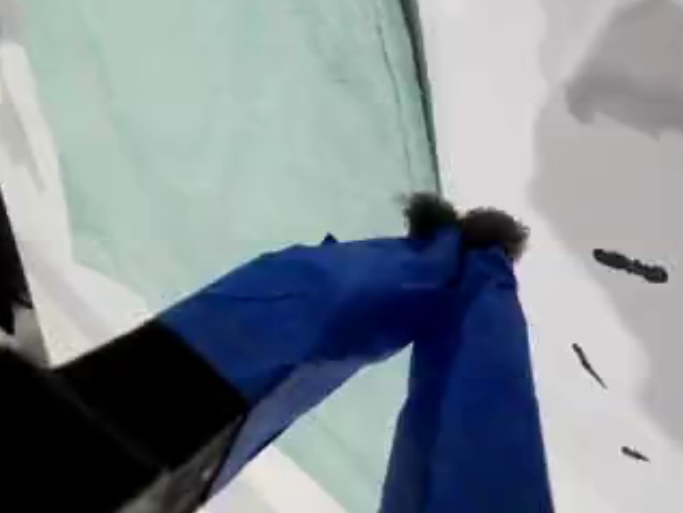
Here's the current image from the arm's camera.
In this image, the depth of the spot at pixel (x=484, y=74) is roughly 185 millimeters.
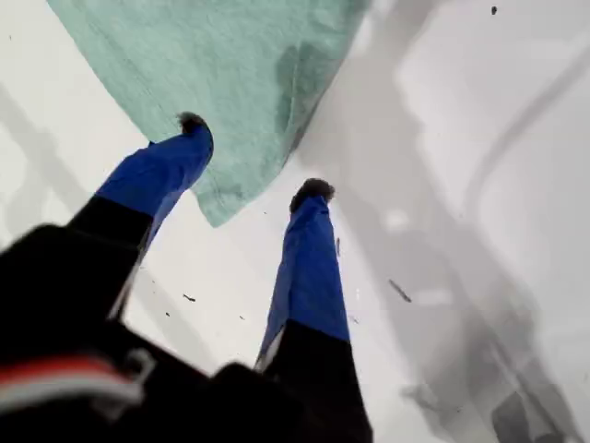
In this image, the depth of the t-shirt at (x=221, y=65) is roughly 248 millimeters.
